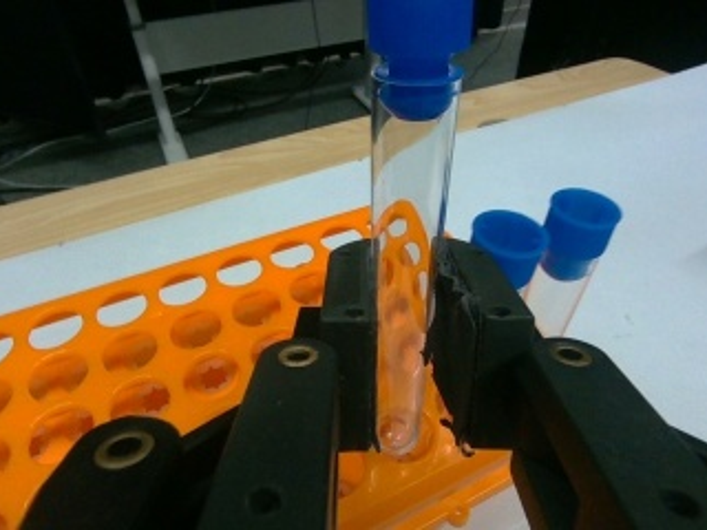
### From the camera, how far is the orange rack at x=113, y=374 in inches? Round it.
6 inches

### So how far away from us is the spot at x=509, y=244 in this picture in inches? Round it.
4 inches

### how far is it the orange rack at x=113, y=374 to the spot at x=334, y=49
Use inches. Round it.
86 inches

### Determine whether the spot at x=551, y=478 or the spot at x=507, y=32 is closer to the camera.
the spot at x=551, y=478

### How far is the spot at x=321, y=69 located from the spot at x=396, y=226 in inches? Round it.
86 inches

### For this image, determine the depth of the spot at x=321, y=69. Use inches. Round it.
82 inches

